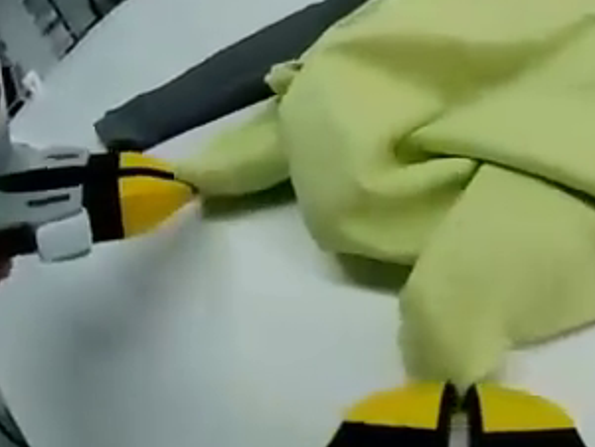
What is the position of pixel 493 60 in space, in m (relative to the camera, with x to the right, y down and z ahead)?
(0.093, -0.082, 0.178)

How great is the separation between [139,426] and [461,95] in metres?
0.228

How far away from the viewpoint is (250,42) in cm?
37.8

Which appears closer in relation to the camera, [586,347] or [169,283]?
[586,347]

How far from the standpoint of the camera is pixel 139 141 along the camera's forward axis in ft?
1.178

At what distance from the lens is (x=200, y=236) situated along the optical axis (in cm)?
23.1

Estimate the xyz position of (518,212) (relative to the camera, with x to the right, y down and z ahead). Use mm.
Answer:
(72, -3, 123)

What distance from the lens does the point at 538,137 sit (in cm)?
13.6

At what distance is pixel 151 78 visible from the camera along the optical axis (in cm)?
48.2

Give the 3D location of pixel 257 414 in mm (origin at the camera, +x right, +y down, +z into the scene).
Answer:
(-20, 74, 153)

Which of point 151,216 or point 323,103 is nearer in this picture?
point 323,103

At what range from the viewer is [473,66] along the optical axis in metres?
0.179

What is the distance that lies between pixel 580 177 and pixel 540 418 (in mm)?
86

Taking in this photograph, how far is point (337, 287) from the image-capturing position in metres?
0.168

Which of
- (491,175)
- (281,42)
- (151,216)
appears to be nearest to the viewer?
(491,175)

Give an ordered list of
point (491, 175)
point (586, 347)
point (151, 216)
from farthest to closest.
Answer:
1. point (151, 216)
2. point (491, 175)
3. point (586, 347)

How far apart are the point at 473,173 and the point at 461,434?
94 mm

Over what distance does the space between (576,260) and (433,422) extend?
0.071 m

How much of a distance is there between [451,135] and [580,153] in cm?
5.3

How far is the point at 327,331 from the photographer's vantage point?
159mm

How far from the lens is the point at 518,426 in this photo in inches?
2.96

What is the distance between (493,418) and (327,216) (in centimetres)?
9.6

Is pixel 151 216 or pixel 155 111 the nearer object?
pixel 151 216
